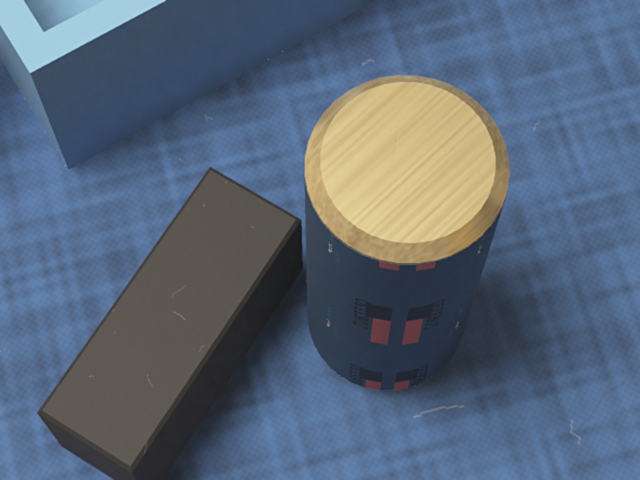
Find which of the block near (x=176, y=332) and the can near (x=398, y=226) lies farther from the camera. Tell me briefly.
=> The block lies farther out.
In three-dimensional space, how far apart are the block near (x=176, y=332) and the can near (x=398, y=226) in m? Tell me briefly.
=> I get 0.107 m.
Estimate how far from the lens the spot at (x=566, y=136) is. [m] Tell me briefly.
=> I'd say 0.529 m.
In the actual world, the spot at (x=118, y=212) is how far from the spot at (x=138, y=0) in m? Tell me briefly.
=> Roughly 0.087 m in a straight line.
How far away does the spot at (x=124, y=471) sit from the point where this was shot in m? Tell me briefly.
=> That's 0.447 m.
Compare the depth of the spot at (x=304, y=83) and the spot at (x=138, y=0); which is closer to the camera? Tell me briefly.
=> the spot at (x=138, y=0)
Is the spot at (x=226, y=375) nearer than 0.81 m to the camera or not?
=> Yes
